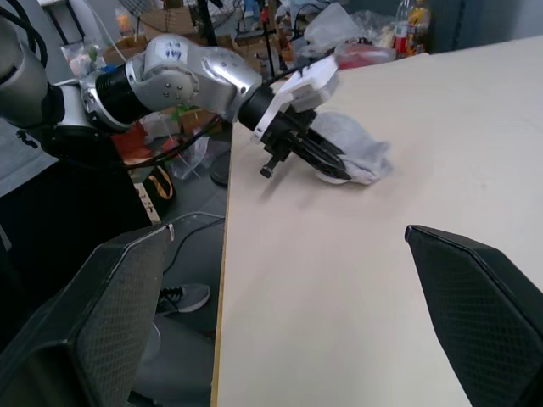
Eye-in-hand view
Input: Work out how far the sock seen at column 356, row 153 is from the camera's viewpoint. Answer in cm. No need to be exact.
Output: 37 centimeters
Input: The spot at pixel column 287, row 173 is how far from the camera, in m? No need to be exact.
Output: 0.40 meters
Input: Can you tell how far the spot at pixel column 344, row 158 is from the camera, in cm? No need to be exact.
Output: 35 centimeters
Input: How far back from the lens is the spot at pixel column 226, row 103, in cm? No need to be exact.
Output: 35 centimeters
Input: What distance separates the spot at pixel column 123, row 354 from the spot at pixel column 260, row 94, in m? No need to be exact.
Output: 0.30 meters
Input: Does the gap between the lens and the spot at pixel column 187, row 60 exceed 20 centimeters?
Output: yes
